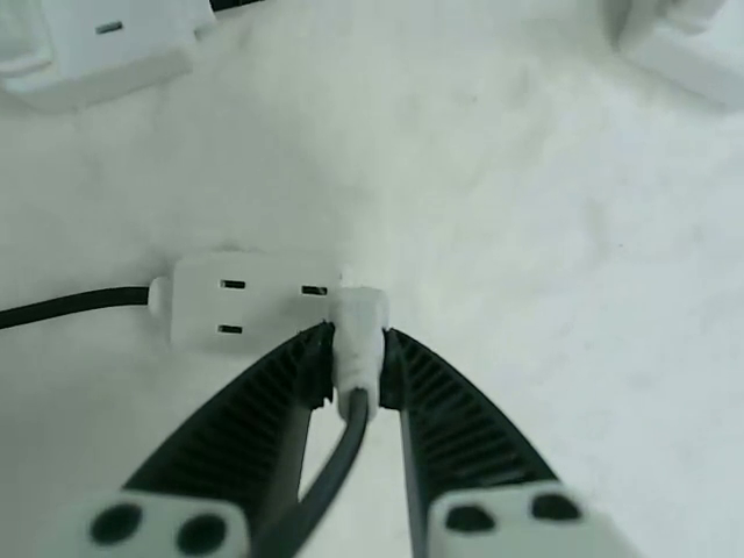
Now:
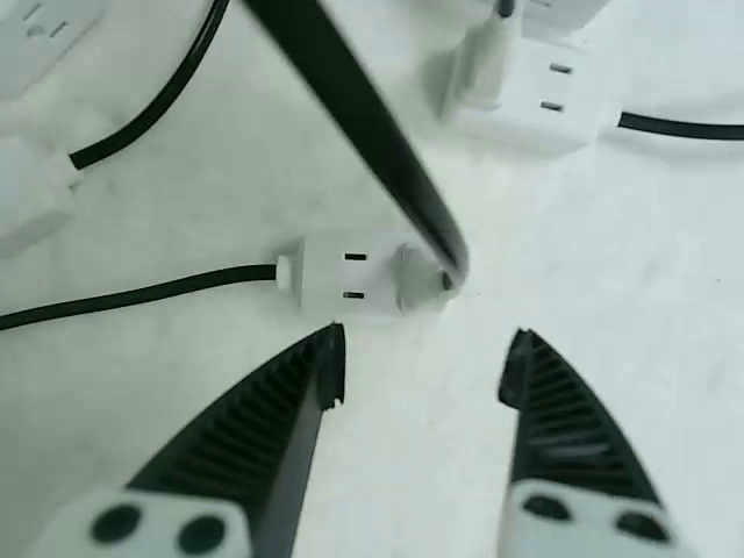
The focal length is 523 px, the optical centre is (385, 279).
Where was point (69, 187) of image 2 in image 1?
[194, 32]
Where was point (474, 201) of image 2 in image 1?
[633, 143]
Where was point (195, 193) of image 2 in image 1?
[333, 70]
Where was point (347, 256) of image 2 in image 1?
moved
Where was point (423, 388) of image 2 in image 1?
[537, 337]
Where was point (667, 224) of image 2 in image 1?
out of view
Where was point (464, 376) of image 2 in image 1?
[584, 332]
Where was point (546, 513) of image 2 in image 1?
on the gripper
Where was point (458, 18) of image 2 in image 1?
out of view
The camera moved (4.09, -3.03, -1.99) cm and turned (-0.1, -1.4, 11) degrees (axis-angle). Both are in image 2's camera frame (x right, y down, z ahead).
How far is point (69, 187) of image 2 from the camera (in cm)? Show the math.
In image 1: (194, 32)
Lens distortion: small
Corrected for the turn = (194, 32) rotated by (0.1, 1.4, -11) degrees = (165, 73)
Parallax in y = 73 − 187 = -114 px
Pixels from centre = 73 − 279 = -206 px
Depth = (focal length × move down − pixels from centre × move ahead) / parallax = (523 × (-3.03) − (-206) × (-1.99)) / (-114) = (-1584.69 − 409.94) / (-114) = -1994.63 / (-114) = 17.5 cm
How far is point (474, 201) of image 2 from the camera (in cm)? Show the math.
In image 1: (633, 143)
Lens distortion: small
Corrected for the turn = (633, 143) rotated by (0.1, 1.4, -11) degrees = (618, 94)
Parallax in x = 618 − 474 = 144 px
Pixels from centre = 618 − 385 = 233 px
Depth = (focal length × move right − pixels from centre × move ahead) / parallax = (523 × 4.09 − 233 × (-1.99)) / 144 = (2139.07 − (-463.67)) / 144 = 2602.74 / 144 = 18.1 cm
